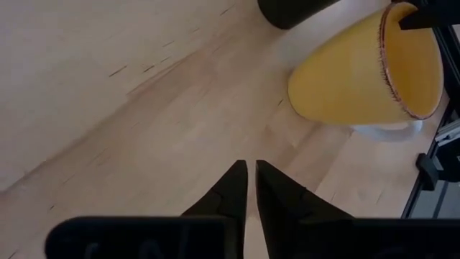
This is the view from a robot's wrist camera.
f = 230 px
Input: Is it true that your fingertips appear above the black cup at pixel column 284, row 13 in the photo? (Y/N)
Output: N
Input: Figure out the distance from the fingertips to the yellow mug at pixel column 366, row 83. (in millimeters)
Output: 112 millimeters
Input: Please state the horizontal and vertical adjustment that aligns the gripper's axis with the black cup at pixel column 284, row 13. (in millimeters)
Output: 41 millimeters to the right / 87 millimeters up
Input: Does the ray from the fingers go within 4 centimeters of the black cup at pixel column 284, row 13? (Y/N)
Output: N
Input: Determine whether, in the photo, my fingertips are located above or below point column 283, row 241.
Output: above
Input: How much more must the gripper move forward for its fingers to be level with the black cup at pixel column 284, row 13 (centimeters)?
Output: 15.3 centimeters
